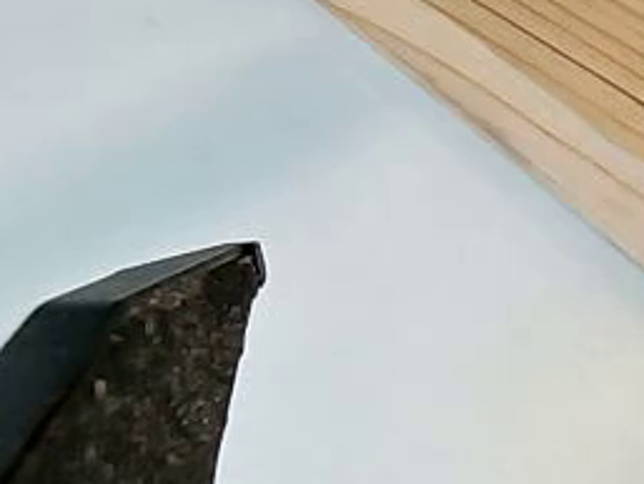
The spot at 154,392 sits 7.7 centimetres from the camera.
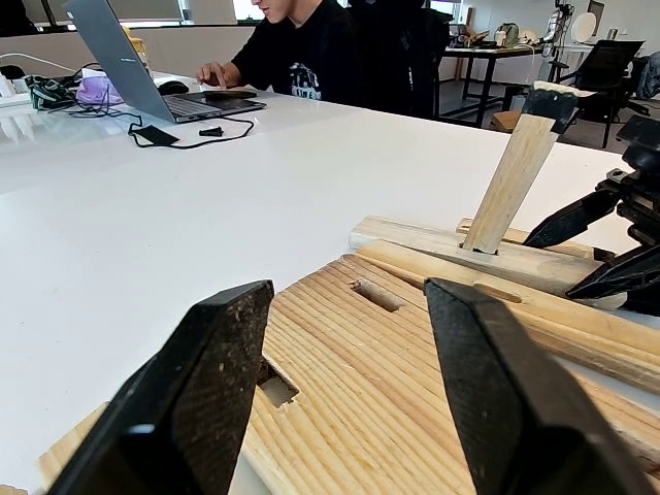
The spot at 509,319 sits 6.7 centimetres from the camera.
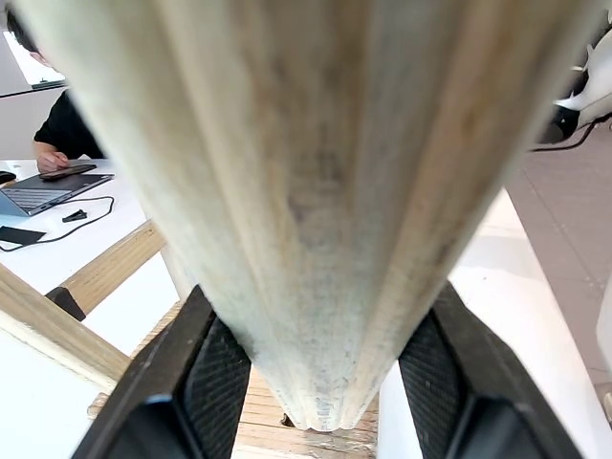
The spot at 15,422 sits 26.9 centimetres from the camera.
